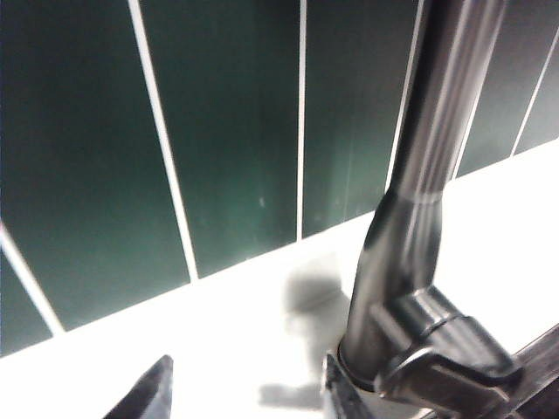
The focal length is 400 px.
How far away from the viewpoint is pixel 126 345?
239 mm

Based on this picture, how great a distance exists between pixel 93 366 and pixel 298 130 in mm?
182

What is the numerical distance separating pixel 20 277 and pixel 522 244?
0.38 m

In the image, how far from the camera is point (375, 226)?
0.20 metres

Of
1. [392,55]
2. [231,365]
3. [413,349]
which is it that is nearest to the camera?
[413,349]

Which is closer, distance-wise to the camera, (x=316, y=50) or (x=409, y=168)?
(x=409, y=168)

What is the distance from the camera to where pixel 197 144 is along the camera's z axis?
0.20 m

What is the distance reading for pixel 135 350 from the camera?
24.4cm

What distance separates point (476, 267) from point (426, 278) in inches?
6.54

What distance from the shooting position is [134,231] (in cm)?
21.0

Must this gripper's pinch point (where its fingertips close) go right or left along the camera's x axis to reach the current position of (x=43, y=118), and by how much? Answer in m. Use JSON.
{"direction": "left", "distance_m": 0.089}

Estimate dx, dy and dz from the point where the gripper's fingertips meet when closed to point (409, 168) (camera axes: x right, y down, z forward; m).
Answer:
(0.063, -0.056, 0.078)

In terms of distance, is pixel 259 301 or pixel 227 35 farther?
pixel 259 301

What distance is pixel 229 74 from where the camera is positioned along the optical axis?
190mm

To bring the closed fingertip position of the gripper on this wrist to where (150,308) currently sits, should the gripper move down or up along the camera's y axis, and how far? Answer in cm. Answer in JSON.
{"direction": "down", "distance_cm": 2.2}

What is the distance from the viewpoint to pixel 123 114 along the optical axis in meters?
0.18

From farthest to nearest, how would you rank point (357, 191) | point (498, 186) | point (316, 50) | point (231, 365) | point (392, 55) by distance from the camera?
point (498, 186) > point (357, 191) > point (231, 365) > point (392, 55) > point (316, 50)

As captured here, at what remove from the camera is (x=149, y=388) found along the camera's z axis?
82 millimetres

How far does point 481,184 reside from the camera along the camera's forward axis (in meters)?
0.36

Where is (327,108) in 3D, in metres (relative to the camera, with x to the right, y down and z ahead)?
(0.024, -0.060, 0.233)

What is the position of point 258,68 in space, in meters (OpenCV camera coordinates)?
(-0.014, -0.070, 0.196)

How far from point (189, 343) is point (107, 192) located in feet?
0.41

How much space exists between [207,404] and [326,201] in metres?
0.15

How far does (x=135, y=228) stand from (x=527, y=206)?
1.249 feet

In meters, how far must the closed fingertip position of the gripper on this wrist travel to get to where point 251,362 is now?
0.19

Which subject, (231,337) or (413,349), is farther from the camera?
(231,337)

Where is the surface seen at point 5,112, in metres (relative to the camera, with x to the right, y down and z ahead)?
(-0.109, -0.038, 0.153)
